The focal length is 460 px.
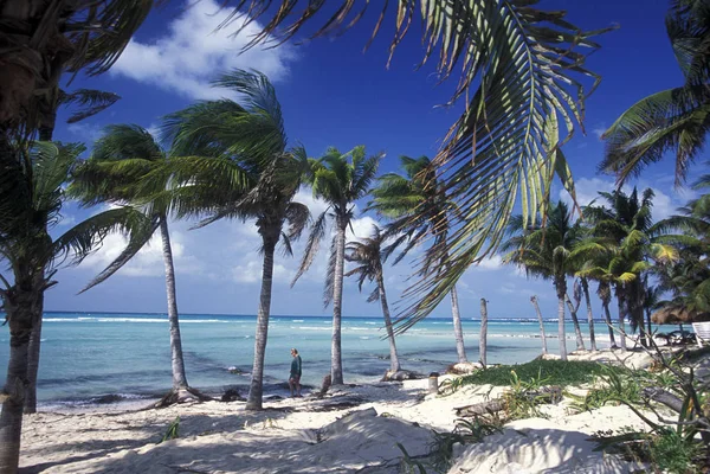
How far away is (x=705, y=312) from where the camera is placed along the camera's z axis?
77.2 feet

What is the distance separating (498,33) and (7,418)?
7.56 metres

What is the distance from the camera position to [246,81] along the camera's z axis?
1123 centimetres

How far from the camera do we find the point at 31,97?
2.09 meters

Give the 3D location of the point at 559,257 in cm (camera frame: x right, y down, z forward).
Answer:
(873, 89, 1986)

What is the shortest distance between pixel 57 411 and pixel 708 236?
28668 millimetres

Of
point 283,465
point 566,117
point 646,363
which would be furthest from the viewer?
point 646,363

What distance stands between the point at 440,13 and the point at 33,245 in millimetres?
6887

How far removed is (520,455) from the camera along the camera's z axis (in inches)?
166

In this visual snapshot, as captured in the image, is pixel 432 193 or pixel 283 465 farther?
pixel 283 465

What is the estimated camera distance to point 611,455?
378cm

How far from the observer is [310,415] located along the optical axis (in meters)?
10.8

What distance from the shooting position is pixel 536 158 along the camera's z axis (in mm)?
2107

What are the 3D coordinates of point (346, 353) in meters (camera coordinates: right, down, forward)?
(-0.72, 9.40, 37.47)

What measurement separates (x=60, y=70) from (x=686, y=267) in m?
34.8

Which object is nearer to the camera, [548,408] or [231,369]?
[548,408]

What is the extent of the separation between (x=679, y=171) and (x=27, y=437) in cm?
1608

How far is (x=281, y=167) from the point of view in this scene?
36.9ft

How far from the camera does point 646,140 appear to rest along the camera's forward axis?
1148 cm

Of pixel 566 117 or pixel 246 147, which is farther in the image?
pixel 246 147

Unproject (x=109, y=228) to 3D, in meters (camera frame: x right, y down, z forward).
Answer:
(-4.08, -0.15, 7.71)

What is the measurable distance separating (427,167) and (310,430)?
259 inches

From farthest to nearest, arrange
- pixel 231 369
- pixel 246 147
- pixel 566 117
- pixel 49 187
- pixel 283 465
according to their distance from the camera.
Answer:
pixel 231 369 → pixel 246 147 → pixel 49 187 → pixel 283 465 → pixel 566 117
